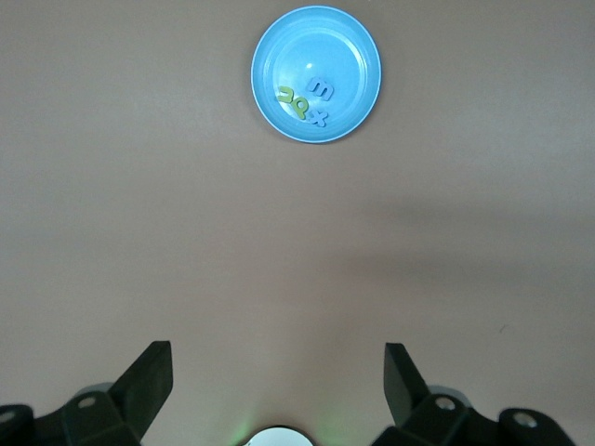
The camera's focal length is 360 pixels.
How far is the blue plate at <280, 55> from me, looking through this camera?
The camera is 55.9 cm from the blue plate at <280, 55>.
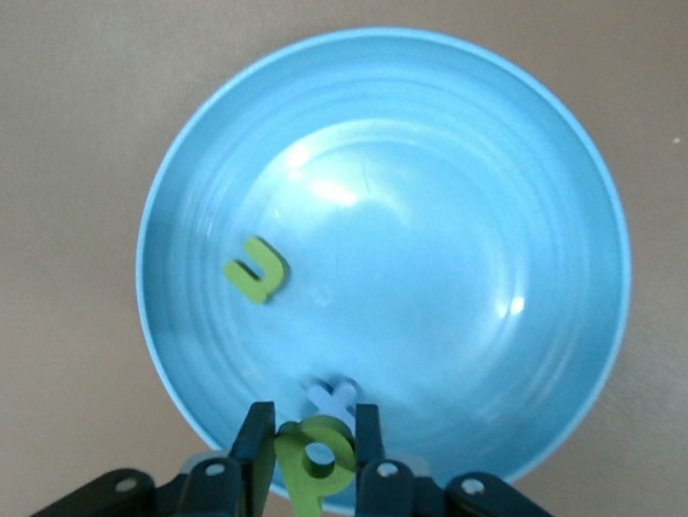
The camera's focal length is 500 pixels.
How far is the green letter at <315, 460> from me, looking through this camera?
The camera is 15.5 cm from the green letter at <315, 460>.
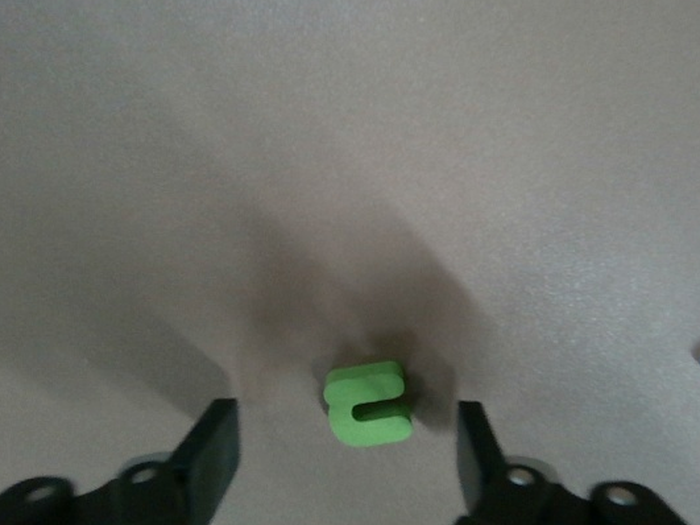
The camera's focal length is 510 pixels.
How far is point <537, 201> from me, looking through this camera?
The camera is 14.0 cm from point <537, 201>.
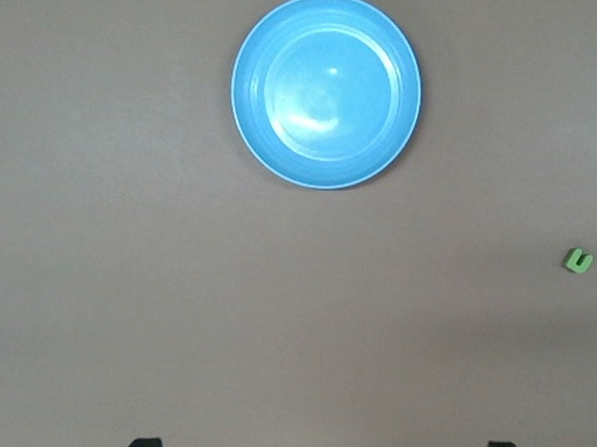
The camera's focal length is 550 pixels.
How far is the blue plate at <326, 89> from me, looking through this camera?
The camera is 60.2 cm from the blue plate at <326, 89>.
